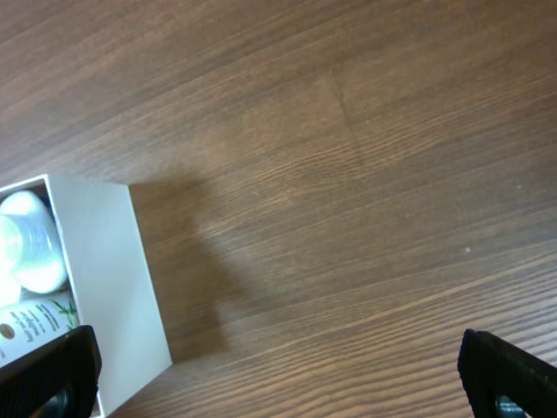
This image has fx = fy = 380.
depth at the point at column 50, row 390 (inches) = 3.0
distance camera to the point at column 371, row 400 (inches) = 13.1
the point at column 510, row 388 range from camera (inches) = 3.0
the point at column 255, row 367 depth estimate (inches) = 13.9
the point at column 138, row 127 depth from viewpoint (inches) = 15.2
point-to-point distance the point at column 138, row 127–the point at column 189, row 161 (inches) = 2.6
